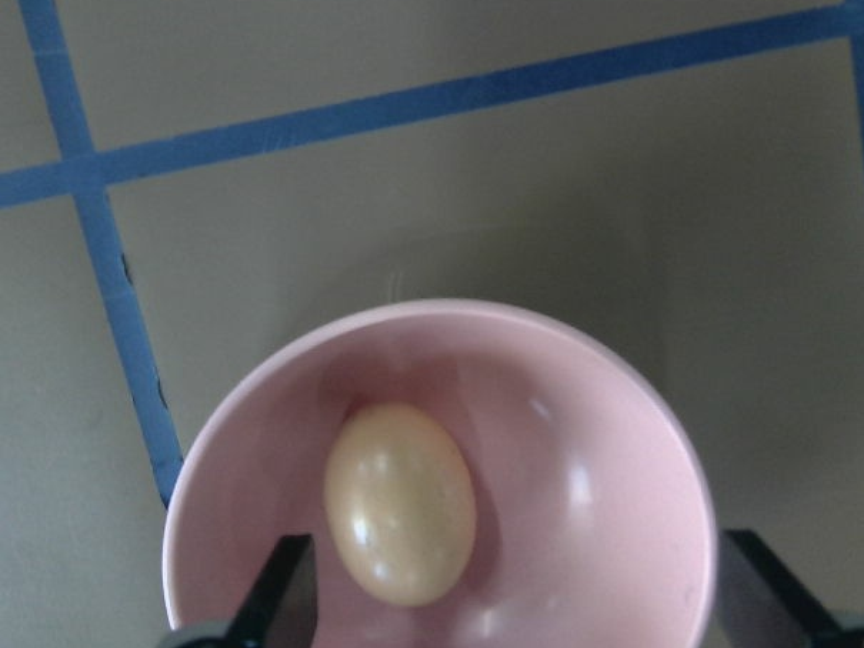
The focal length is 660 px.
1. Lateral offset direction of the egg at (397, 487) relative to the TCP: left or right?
left
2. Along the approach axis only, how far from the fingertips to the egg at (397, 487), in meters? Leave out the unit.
0.026
